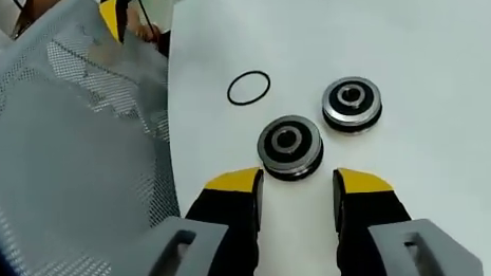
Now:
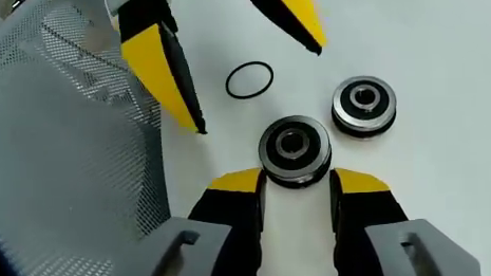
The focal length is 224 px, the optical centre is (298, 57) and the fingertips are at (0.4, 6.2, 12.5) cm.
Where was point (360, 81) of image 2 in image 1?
[347, 82]
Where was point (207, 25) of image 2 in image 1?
[207, 41]
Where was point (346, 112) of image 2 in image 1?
[335, 110]
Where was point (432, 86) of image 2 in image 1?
[418, 82]
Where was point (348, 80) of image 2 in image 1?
[336, 82]
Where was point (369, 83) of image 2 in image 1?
[354, 82]
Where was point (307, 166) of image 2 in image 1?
[300, 158]
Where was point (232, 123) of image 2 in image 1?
[234, 127]
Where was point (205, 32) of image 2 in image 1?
[206, 46]
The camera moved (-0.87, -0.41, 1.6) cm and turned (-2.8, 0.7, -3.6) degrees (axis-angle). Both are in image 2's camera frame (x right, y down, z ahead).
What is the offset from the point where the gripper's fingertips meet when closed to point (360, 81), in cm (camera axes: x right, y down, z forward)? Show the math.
Same point in image 1: (347, 82)
Lens distortion: small
Without the rotation = (347, 82) rotated by (2.8, -0.7, 3.6) degrees = (343, 74)
Disparity in x = 343 - 360 = -17 px
Pixels from centre = 343 - 298 = 45 px
Depth = (focal length · move right - pixels from centre · move ahead) / disparity = (224 · (-0.87) - 45 · 1.6) / (-17) = (-194.88 - 72) / (-17) = -266.88 / (-17) = 15.7 cm
Right of the camera ≈ 4.5 cm
Down from the camera ≈ 1.8 cm
From the fingertips = (right, down, depth) - fingertips = (4.5, 1.8, 15.7) - (0.4, 6.2, 12.5) = (4.1, -4.4, 3.2) cm
Would the fingertips close on that exact spot? no
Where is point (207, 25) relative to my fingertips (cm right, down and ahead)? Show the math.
Same point in image 1: (207, 41)
Lens distortion: small
Without the rotation = (207, 41) rotated by (2.8, -0.7, 3.6) degrees = (205, 24)
Disparity in x = 205 - 207 = -2 px, too small to triangulate
Depth ≈ 27.6 cm
Right of the camera ≈ -12.1 cm
Down from the camera ≈ -4.2 cm
From the fingertips = (right, down, depth) - fingertips = (-12.1, -4.2, 27.6) - (0.4, 6.2, 12.5) = (-12.5, -10.4, 15.1) cm
Would the fingertips close on that exact spot? no
